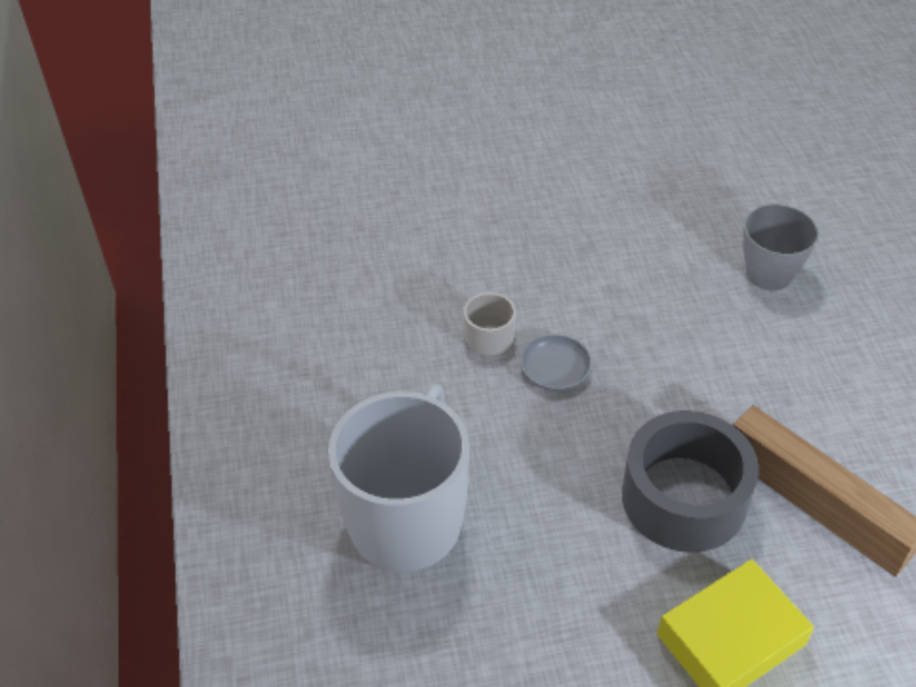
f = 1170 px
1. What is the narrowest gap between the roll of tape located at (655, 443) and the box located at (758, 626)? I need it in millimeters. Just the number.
31
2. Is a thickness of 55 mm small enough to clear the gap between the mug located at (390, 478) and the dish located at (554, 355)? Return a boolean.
True
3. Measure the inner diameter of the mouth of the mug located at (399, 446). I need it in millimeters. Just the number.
89
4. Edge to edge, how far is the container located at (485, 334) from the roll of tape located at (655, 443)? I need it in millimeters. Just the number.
155
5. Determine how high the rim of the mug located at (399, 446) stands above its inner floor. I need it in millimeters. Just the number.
94
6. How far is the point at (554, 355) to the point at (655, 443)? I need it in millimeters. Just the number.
139
